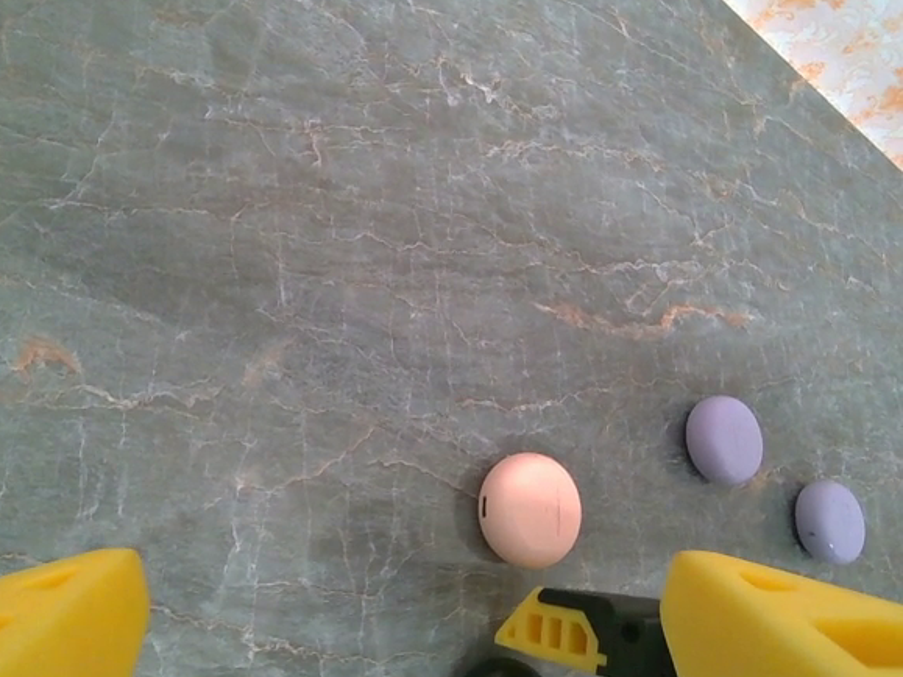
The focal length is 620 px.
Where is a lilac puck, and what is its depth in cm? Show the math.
Location: (724, 440)
Edge pixels: (725, 396), (725, 484)
Size in pixels = 484 − 396 = 88 px
Real size ≈ 4.8 cm
Depth = focal length × real size ÷ size in pixels = 620 × 4.8 ÷ 88 = 33.8 cm
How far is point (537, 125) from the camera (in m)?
0.337
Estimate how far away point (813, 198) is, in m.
0.461
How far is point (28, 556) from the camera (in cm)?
19.3
